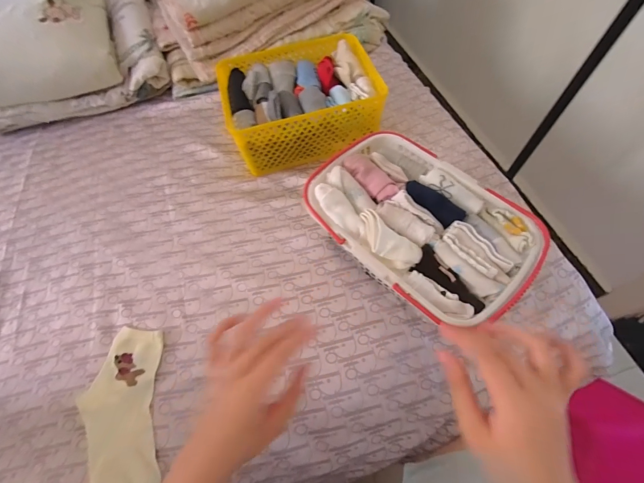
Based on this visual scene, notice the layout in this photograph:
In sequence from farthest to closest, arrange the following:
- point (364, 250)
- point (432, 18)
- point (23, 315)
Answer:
point (432, 18), point (23, 315), point (364, 250)

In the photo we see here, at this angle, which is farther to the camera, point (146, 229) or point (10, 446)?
point (146, 229)

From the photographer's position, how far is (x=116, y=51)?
65.5 centimetres

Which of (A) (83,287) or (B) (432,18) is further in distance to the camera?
(B) (432,18)

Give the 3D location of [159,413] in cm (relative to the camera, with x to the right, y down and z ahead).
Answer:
(-21.2, 22.5, 39.3)

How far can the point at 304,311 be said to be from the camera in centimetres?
44.6

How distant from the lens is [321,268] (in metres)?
0.476

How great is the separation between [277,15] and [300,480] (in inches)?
33.34

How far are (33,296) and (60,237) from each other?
0.109 meters

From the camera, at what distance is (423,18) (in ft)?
4.112

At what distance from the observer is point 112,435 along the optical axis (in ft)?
1.237

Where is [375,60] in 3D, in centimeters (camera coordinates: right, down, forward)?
(12.3, -41.6, 69.4)

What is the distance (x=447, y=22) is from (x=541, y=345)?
4.458 feet

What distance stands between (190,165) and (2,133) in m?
0.435

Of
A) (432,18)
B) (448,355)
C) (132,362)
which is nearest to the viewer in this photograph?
(448,355)

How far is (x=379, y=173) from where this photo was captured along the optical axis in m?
0.423

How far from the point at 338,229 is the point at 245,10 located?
1.784 ft

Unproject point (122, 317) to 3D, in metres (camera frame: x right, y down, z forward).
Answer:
(-0.304, 0.116, 0.460)

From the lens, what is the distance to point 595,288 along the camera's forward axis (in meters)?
0.867

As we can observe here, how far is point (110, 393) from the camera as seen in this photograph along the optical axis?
403 mm

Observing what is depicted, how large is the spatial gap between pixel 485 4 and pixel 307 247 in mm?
1128

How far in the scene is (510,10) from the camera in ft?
3.119

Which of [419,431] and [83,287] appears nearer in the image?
[419,431]
